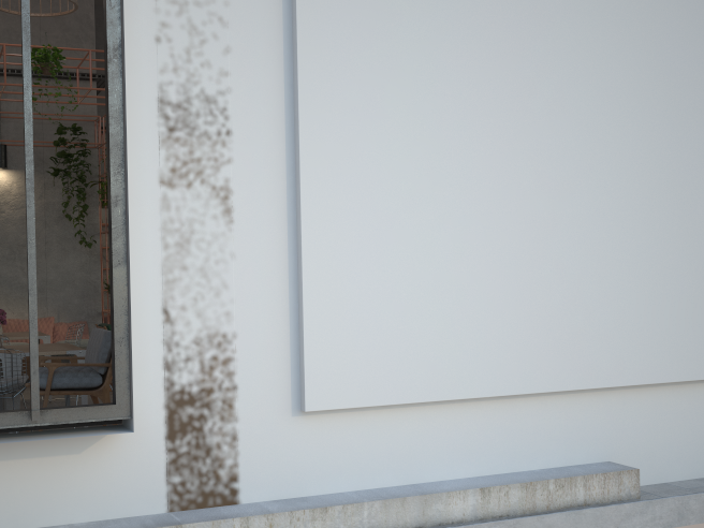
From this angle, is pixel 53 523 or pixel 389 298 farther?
pixel 389 298

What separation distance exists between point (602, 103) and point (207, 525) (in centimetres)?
379

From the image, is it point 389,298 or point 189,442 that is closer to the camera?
point 189,442

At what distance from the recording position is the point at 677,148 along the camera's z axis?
6.79 m

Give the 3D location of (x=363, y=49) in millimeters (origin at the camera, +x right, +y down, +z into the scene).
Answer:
(66, -1290, 5779)

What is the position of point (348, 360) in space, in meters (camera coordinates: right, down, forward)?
(-0.02, 0.58, 5.70)

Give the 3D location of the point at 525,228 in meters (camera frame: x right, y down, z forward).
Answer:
(1.12, -0.23, 6.25)

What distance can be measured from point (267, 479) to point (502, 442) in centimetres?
163

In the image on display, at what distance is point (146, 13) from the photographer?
5.30 metres

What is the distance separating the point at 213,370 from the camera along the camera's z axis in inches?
213

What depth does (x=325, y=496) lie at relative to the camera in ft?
18.5

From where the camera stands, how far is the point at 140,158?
527 centimetres

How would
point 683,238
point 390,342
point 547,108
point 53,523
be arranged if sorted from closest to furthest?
point 53,523 < point 390,342 < point 547,108 < point 683,238

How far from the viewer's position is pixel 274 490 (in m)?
5.56

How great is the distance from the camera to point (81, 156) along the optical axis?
1428cm

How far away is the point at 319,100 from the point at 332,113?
0.36ft

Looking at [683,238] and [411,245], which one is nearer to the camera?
[411,245]

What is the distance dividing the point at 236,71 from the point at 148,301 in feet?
4.67

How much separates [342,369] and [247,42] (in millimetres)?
2005

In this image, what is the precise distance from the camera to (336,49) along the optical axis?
5702 mm

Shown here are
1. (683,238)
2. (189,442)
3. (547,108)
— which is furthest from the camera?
(683,238)

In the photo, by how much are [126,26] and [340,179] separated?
4.94 ft

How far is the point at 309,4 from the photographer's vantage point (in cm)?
564
